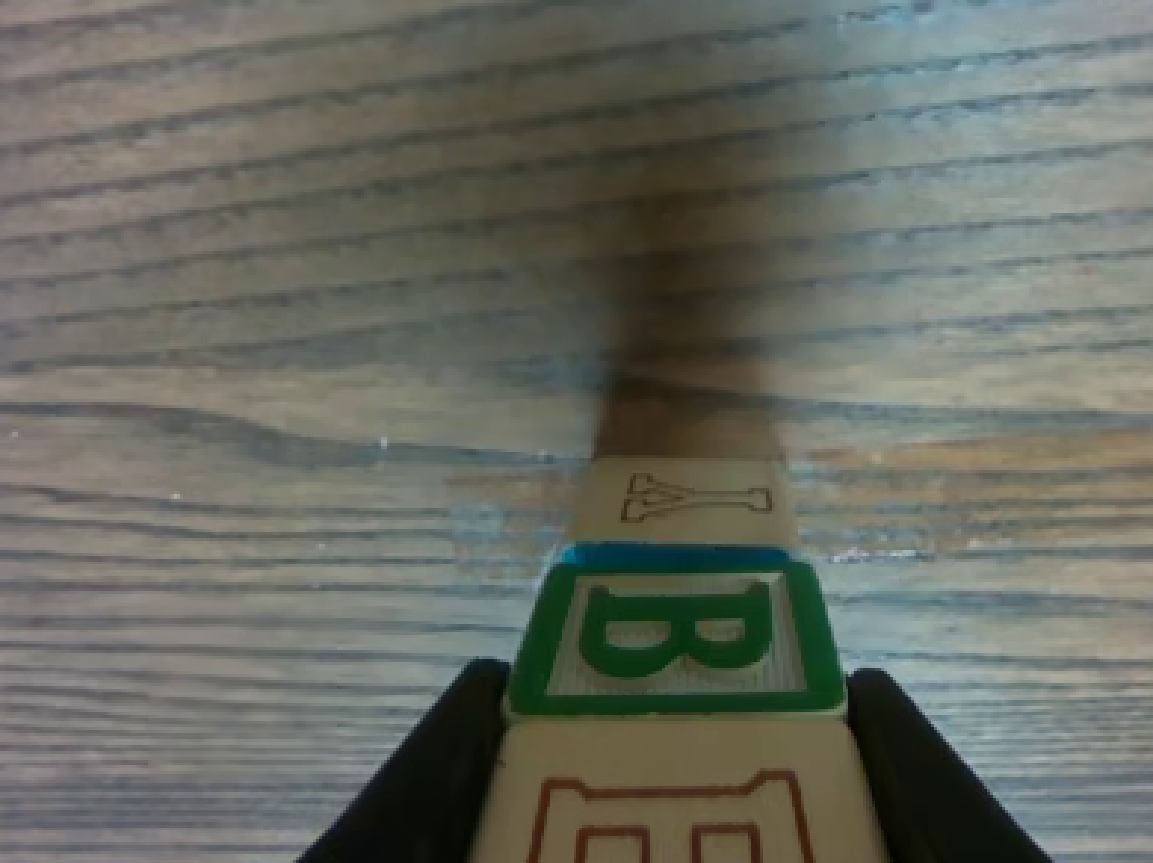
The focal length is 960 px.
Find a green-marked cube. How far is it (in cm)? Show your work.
Position in the image: (693, 633)
Edge pixels: (527, 633), (829, 633)
Span in pixels = 829 - 527 = 302 px
Physical span ≈ 2.9 cm
Distance = focal length · physical span / span in pixels = 960 · 2.9 / 302 = 9.2 cm
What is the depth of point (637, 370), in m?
0.142
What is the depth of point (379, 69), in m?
0.132
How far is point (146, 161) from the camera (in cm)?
13.5
